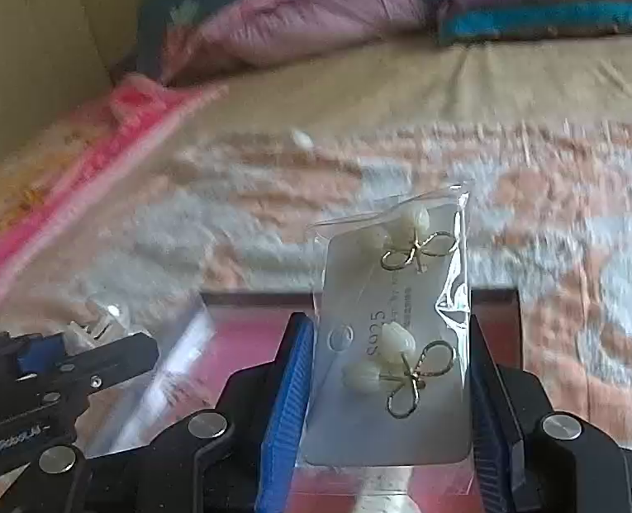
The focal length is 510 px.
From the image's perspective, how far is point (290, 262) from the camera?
0.54 meters

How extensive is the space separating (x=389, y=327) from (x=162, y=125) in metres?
1.11

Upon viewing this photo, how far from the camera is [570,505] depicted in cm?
5.8

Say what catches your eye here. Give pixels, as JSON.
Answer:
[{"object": "clear earring packet", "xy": [392, 332]}]

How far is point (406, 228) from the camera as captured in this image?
0.13 metres

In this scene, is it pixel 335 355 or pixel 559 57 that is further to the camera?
pixel 559 57

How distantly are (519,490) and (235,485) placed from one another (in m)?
0.04

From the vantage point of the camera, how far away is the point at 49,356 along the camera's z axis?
0.22 m

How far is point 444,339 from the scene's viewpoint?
4.43 inches

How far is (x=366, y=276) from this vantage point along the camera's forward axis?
128 millimetres

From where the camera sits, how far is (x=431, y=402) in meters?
0.11

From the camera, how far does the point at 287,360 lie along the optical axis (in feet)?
0.34

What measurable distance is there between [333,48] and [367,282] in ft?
4.19

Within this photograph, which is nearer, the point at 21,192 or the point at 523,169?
the point at 523,169

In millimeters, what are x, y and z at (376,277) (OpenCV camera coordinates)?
(15, 5, 126)

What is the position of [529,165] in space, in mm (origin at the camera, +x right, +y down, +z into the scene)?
(262, -110, 580)

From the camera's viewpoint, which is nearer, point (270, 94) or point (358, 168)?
point (358, 168)

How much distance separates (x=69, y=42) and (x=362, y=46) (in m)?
2.10
